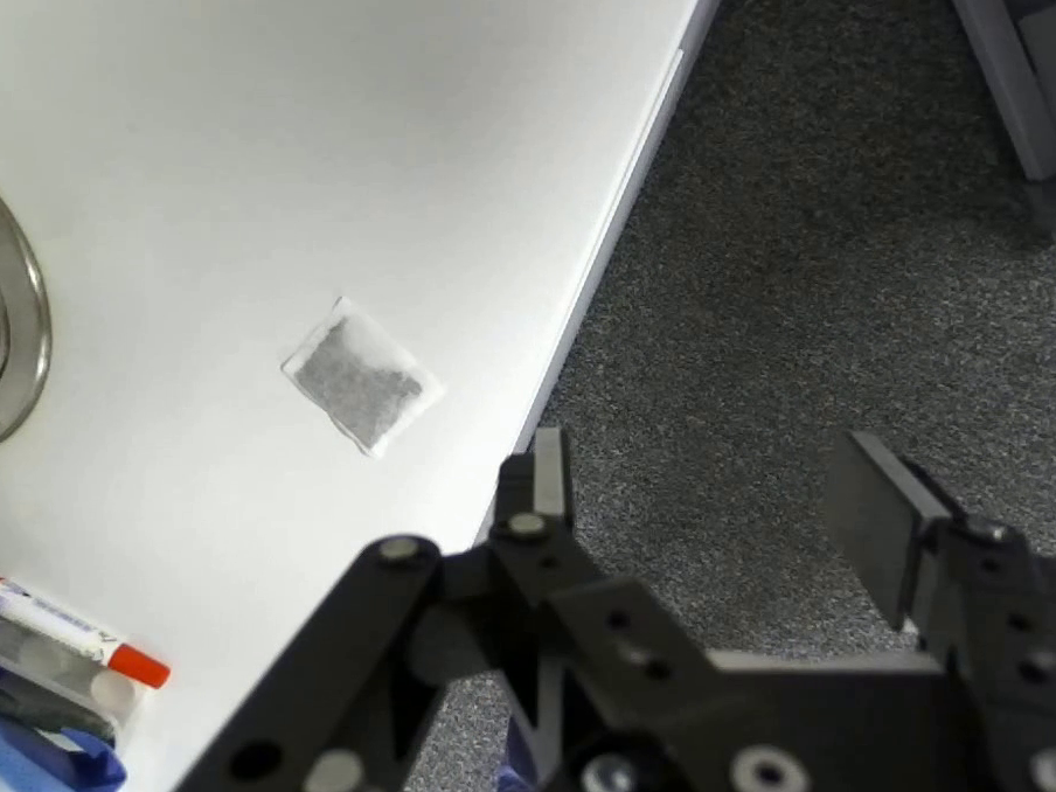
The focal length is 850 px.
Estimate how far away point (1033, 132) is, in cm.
122.1
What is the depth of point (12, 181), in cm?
49.3
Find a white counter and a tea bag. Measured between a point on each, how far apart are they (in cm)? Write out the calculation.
White counter: at (276, 181), depth ~ 46.8 cm
Tea bag: at (361, 383), depth ~ 49.5 cm
Offset in the image plane ~ 11.8 cm
Depth offset = 49.5 - 46.8 = 2.7 cm
Straight-line distance = sqrt(offset in the image plane**2 + depth offset**2) = sqrt(11.8**2 + 2.7**2) = 12.1 cm
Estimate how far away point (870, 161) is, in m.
1.32
